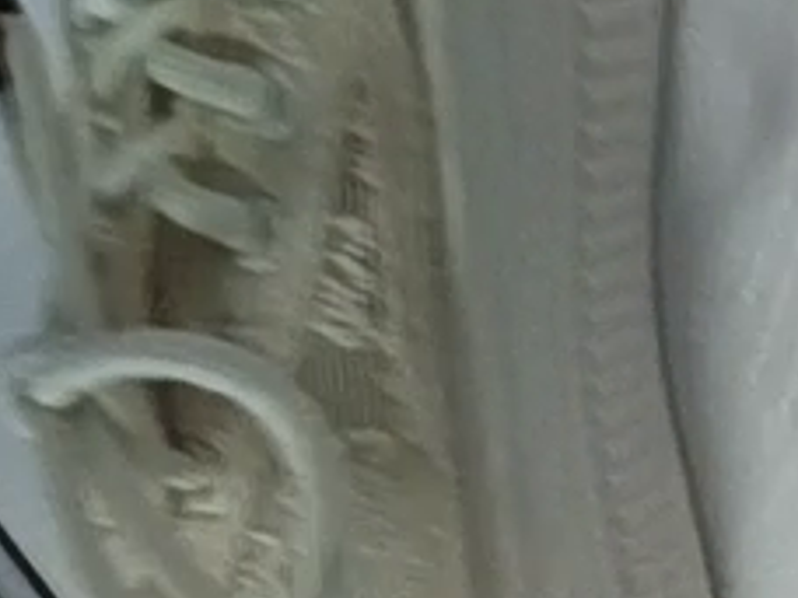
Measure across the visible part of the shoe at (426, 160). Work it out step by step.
Actual span ≈ 8.6 cm
Edges: (32, 191), (653, 143)
Span in pixels = √((653 - 32)² + (191 - 143)²) = 623 px
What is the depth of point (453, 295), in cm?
13.6
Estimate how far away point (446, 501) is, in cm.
13.9
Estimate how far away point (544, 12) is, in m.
0.136
